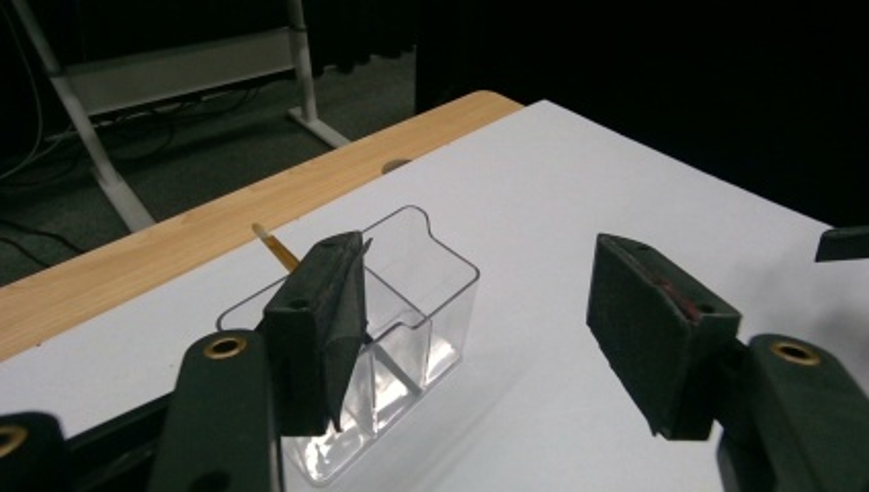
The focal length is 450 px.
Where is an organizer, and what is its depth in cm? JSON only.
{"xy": [421, 279], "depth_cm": 29.3}
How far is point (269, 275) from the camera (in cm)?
35.5
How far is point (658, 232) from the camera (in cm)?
42.6
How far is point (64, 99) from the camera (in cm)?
124.6
